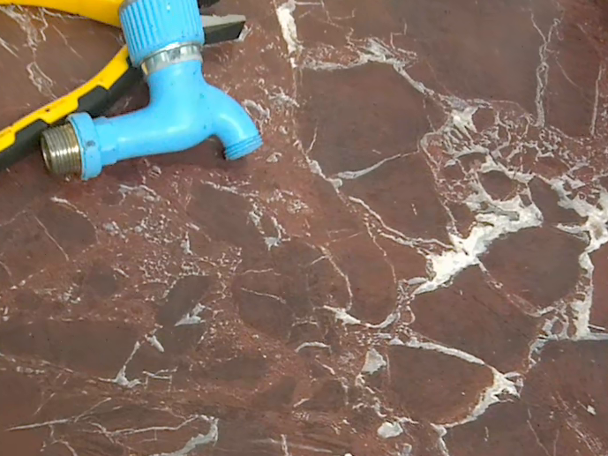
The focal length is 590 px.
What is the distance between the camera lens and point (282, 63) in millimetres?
375

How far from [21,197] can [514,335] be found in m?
0.264

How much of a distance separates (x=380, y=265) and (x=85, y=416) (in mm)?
172

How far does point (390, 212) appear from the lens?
351mm

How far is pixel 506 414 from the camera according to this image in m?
0.318

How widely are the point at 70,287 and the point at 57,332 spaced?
0.83 inches

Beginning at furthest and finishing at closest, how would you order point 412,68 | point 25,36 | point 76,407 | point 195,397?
point 412,68 → point 25,36 → point 195,397 → point 76,407

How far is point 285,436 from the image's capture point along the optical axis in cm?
26.1

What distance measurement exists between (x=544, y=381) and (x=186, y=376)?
0.637 ft

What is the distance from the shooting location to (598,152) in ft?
1.482

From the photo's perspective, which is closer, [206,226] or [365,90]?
[206,226]

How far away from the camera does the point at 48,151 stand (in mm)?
257

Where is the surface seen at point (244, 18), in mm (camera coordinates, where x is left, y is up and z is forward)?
(37, 107, 356)

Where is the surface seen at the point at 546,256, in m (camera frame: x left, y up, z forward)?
(-0.134, -0.020, 0.384)

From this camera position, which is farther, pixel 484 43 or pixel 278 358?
pixel 484 43

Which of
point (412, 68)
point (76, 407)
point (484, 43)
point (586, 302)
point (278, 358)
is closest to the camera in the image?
point (76, 407)

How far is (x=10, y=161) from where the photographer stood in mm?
259

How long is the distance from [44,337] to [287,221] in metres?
0.138

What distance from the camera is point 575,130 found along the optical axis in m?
0.453

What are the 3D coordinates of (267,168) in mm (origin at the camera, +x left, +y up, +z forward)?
(22, 28, 331)

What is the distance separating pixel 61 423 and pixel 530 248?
11.10 inches

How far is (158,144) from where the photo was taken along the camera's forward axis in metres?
0.288

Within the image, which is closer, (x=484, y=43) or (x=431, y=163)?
(x=431, y=163)
